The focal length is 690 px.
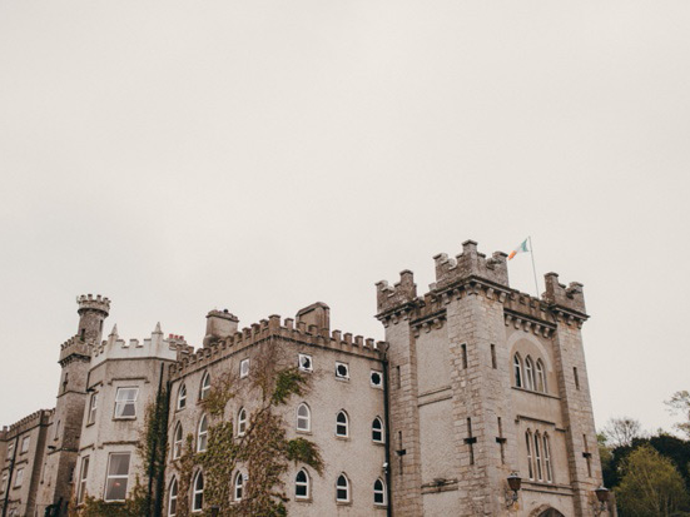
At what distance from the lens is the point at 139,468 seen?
37142mm

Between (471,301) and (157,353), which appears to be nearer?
(471,301)

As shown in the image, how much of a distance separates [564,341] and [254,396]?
1639 cm

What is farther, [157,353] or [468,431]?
[157,353]

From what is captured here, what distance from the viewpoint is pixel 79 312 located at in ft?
169

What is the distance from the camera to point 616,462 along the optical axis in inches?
2192

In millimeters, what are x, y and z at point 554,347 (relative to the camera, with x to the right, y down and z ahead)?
(10933, 4657, 36141)

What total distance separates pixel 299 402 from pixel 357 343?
17.0ft

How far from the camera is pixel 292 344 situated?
33.7m

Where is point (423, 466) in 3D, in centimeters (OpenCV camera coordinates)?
(377, 995, 3297)

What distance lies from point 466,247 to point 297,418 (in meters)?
11.6

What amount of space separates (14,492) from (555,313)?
4421 cm

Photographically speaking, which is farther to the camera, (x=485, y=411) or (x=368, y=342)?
(x=368, y=342)

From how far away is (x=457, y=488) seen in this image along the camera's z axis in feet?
100

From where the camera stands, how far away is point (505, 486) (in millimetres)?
29655

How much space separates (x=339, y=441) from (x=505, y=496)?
8280mm

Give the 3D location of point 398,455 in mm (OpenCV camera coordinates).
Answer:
(2675, 9779, 34231)

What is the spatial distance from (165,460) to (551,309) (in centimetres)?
2253

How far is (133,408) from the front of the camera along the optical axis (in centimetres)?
3879

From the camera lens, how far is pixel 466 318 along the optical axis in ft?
107

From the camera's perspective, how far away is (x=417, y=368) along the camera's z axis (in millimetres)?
35217
